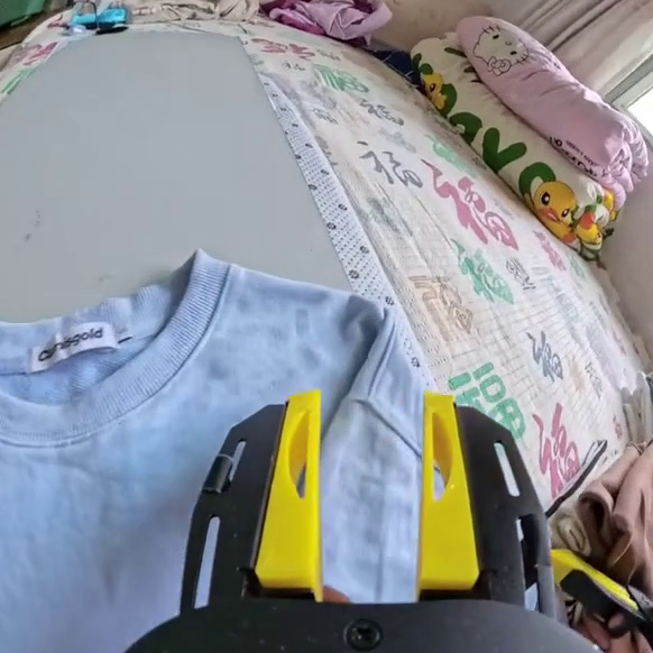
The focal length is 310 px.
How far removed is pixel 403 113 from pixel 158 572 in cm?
94.2

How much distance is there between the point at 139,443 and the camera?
147mm

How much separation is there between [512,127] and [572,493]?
1.009 m

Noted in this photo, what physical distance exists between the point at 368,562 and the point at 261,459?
5.02 inches

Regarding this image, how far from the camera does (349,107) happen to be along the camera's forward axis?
57.9cm

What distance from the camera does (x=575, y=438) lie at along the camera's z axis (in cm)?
32.6

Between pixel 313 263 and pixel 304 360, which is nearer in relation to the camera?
pixel 304 360

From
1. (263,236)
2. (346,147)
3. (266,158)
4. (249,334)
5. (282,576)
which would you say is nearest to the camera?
(282,576)

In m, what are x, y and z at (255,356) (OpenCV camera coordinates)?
(-0.046, 0.018, 0.200)

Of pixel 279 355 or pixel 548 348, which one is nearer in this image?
pixel 279 355

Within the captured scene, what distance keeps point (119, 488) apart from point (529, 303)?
0.543 meters

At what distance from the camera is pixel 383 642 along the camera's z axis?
34 mm

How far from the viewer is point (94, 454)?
0.441 feet

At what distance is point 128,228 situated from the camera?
0.226m

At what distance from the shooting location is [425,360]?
27.2 centimetres

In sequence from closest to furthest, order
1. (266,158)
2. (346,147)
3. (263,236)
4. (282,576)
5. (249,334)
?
(282,576) → (249,334) → (263,236) → (266,158) → (346,147)

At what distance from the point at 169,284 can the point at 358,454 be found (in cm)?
16.7

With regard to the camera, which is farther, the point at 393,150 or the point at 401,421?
the point at 393,150

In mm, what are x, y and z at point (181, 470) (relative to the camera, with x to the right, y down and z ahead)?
(-80, 73, 148)

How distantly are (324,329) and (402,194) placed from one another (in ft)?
0.982

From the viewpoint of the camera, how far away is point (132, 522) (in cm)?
12.4

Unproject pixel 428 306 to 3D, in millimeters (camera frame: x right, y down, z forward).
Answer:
(104, -22, 316)

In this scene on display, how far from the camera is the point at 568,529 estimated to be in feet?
0.654
